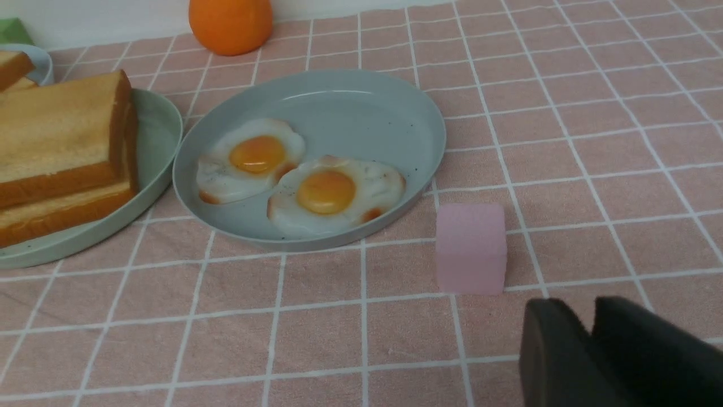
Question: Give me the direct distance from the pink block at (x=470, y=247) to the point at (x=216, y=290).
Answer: Roughly 147 mm.

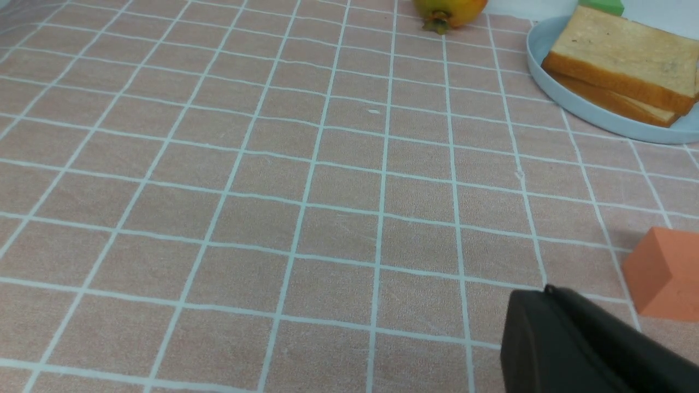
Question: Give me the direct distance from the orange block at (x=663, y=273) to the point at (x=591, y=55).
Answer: Roughly 232 mm.

